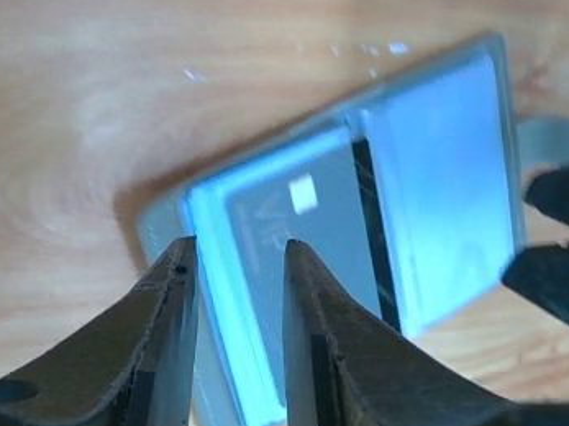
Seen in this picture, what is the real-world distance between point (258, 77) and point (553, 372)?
231 millimetres

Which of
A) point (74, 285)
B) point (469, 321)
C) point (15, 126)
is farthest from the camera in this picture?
point (469, 321)

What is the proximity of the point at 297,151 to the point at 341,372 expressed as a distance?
0.149m

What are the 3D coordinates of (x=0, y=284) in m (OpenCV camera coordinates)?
(-0.079, 0.020, 0.193)

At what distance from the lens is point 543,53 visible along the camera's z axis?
0.951ft

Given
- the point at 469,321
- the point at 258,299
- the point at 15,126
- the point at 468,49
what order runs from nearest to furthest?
1. the point at 15,126
2. the point at 258,299
3. the point at 468,49
4. the point at 469,321

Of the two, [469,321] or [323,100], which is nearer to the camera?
[323,100]

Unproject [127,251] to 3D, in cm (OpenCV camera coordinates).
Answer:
(-4.7, 1.1, 21.2)

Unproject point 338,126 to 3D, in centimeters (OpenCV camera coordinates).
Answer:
(1.8, -2.9, 23.4)

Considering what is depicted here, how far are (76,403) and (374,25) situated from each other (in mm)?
197

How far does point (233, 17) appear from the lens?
210 mm

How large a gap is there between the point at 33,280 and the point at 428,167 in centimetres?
14.2

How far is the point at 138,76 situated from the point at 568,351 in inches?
10.41

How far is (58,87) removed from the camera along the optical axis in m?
0.187

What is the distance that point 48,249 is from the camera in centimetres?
19.8

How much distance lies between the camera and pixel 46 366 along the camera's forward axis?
0.081 meters

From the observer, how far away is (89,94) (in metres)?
0.192

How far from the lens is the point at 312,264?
0.416 feet

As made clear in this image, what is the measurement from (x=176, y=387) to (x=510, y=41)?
0.232 metres

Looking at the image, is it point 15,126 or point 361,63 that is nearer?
point 15,126

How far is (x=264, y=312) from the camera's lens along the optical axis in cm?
23.5

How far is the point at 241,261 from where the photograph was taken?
225 mm

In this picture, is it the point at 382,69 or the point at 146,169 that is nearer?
the point at 146,169
